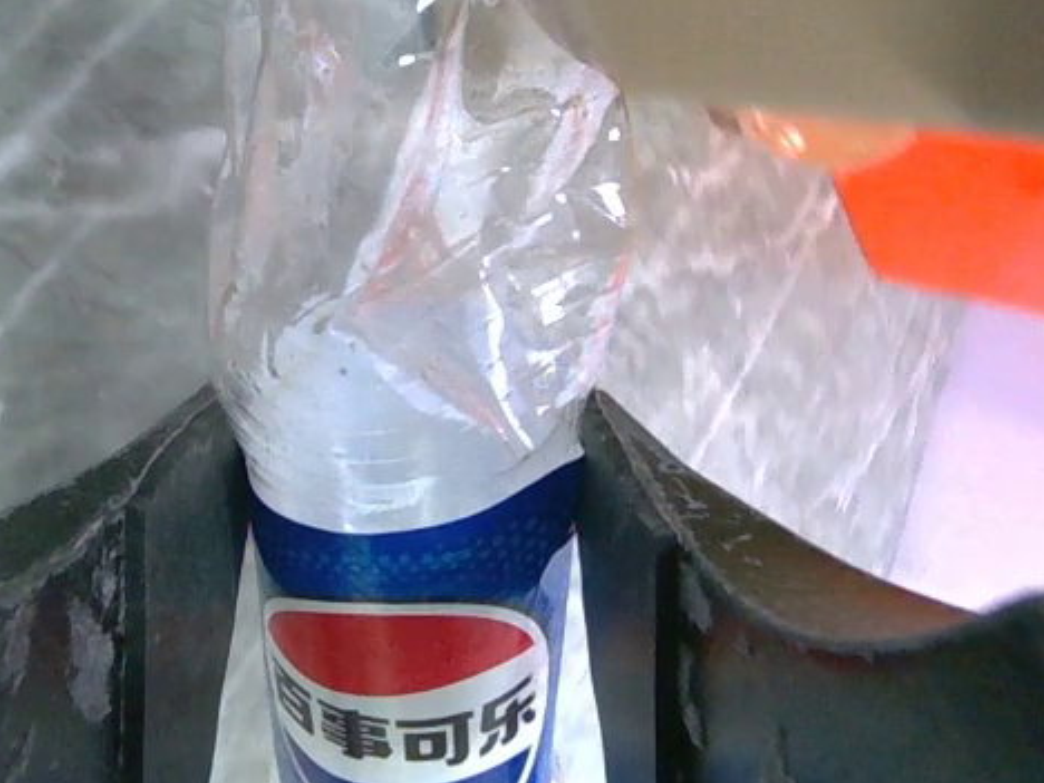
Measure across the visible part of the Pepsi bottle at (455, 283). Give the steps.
True span ≈ 5.2 cm
Opposite edges: (213, 283), (621, 283)
Span in pixels = 621 − 213 = 408 px
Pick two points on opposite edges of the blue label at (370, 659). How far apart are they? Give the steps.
True span ≈ 4.2 cm
Opposite edges: (268, 670), (558, 640)
Span in pixels = √((558 − 268)² + (670 − 640)²) = 292 px
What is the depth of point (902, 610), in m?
0.067
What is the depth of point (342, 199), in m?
0.104
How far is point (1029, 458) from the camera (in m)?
0.771
